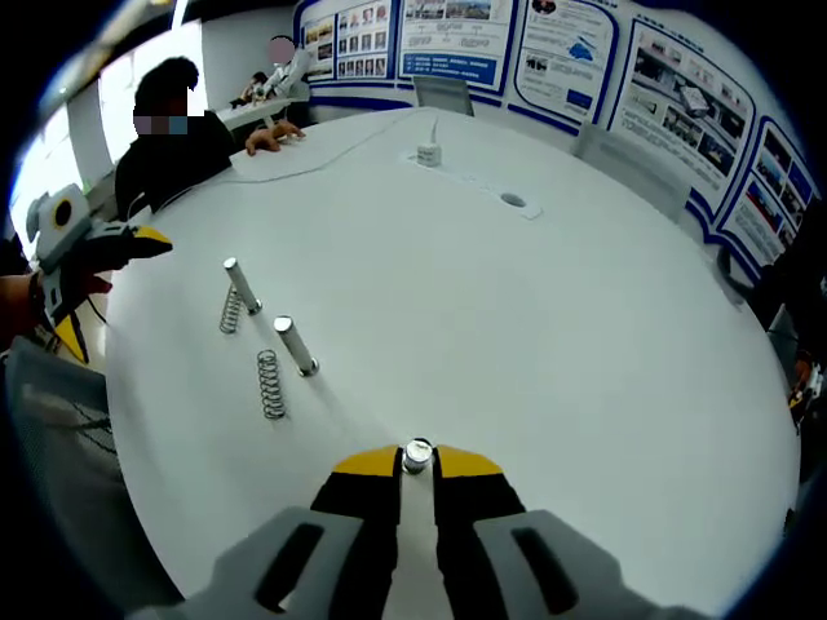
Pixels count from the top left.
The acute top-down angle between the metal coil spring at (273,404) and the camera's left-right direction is 67°.
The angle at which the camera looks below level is 51°.
